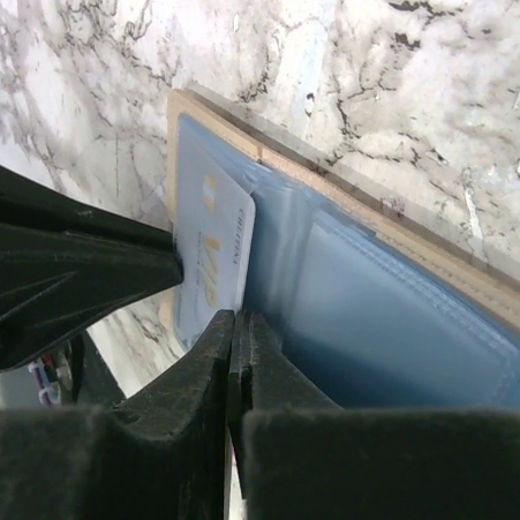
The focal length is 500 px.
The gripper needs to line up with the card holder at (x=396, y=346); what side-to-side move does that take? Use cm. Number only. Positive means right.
3.8
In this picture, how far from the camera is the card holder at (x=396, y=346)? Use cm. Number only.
11.6
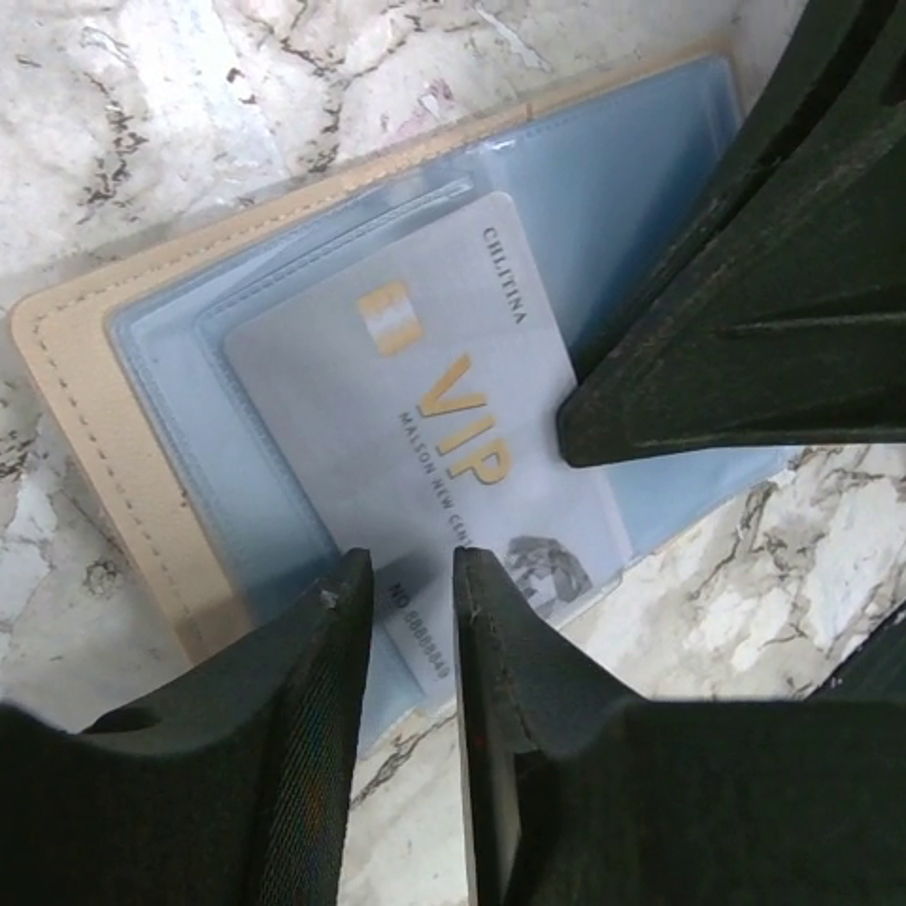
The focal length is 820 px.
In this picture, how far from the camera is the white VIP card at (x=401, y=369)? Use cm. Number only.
14.3
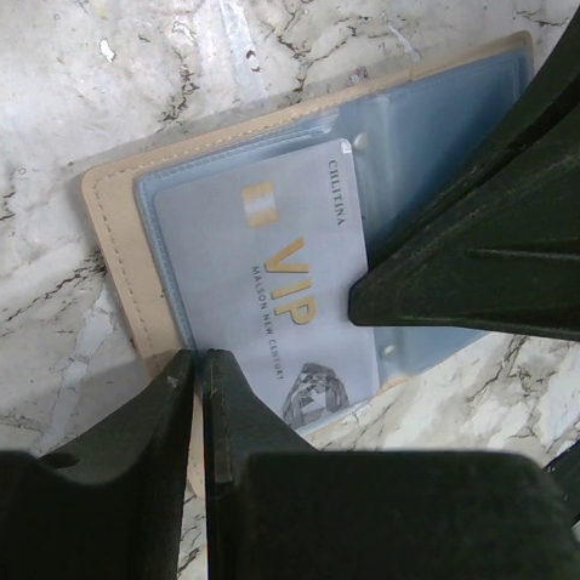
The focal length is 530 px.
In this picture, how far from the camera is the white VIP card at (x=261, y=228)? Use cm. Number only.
14.5
